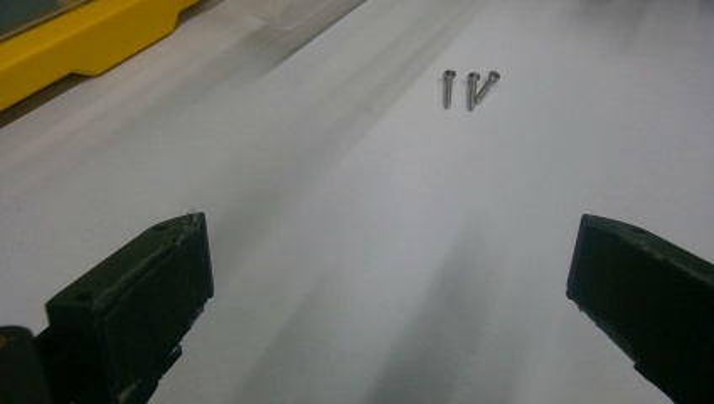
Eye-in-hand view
What's the z-distance of pixel (x=258, y=281) from the camera? A rough figure will do. Answer in a sentence.
=> Pixel (x=258, y=281) has a depth from the camera of 13 centimeters.
Is the separation between pixel (x=53, y=41) and the camera under 7 centimeters? Answer yes or no.
=> no
Where in the image do you see any screws, and how far from the camera (in centimeters)?
=> (x=470, y=86), 20 centimeters
